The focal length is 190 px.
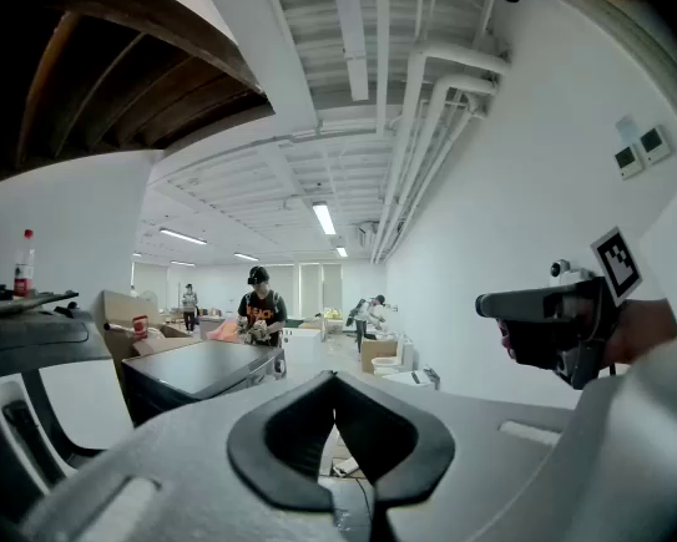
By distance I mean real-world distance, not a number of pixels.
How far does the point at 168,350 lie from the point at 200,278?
18.263 ft

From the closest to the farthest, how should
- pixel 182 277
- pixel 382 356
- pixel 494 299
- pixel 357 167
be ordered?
pixel 494 299, pixel 357 167, pixel 382 356, pixel 182 277

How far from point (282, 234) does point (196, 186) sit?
2589 millimetres

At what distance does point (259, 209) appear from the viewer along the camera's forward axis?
10.579 feet

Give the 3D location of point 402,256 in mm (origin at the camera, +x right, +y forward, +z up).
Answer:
(1324, 3815, 318)

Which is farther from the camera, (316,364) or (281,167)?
(316,364)

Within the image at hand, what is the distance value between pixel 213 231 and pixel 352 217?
3219 mm

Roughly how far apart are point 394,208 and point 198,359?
9.064 ft

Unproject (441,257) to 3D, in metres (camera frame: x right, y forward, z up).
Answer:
(1.115, 1.891, 0.155)

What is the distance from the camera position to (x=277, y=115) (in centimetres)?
110.4

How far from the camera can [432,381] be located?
5.666 ft

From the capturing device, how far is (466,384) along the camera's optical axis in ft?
3.96

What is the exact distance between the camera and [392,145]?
1755mm

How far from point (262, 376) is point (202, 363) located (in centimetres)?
27.1

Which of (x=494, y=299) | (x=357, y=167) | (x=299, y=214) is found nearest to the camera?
(x=494, y=299)

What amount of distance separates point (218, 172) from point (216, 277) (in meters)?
4.12

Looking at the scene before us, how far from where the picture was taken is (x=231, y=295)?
16.500 ft

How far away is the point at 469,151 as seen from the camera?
1.15m

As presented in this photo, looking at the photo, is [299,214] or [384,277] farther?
[384,277]

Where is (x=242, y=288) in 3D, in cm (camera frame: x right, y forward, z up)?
(-280.3, 508.7, -49.5)

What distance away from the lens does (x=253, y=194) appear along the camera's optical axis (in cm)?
266.1

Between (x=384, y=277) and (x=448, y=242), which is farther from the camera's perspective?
(x=384, y=277)

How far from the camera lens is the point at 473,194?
3.981ft
